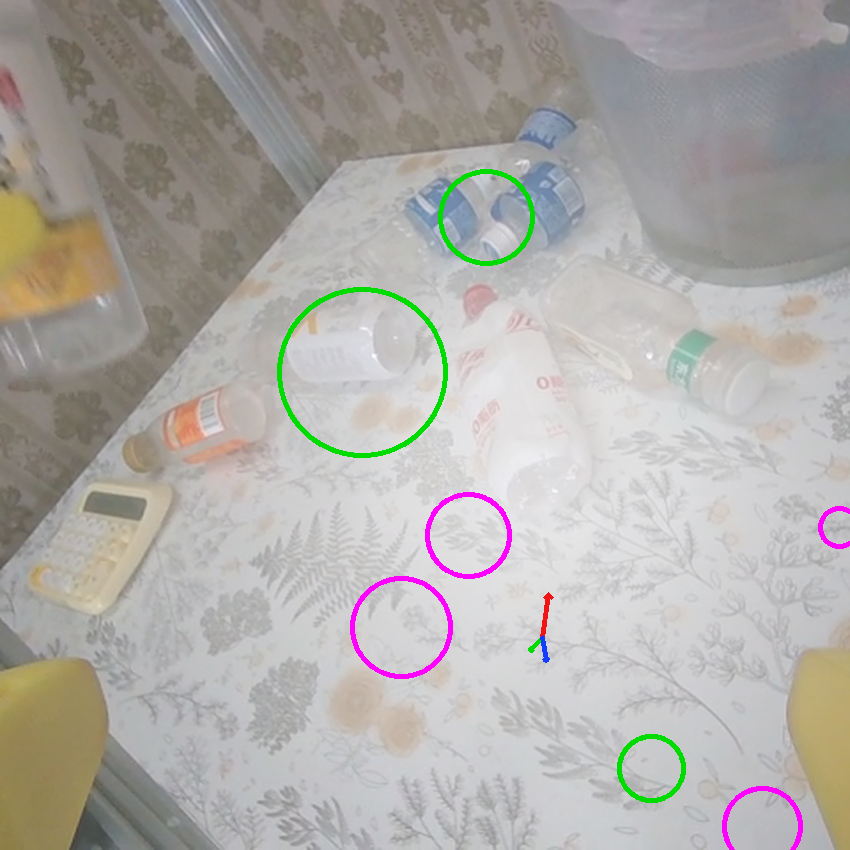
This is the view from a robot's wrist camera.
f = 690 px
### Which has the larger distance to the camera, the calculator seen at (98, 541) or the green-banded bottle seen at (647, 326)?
the calculator

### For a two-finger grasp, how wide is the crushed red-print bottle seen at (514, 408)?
2.7 inches

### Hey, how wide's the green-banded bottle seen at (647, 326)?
2.6 inches

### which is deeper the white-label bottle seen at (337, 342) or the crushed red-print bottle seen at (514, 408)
the white-label bottle

